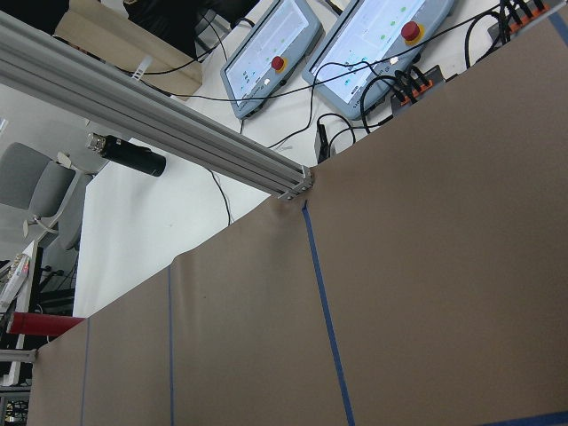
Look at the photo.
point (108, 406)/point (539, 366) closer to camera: point (539, 366)
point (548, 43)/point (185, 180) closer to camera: point (548, 43)
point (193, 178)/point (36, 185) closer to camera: point (193, 178)
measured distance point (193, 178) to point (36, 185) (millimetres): 2161
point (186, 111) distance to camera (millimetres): 502
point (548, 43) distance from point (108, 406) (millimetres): 1061
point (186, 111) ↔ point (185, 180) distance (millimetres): 690
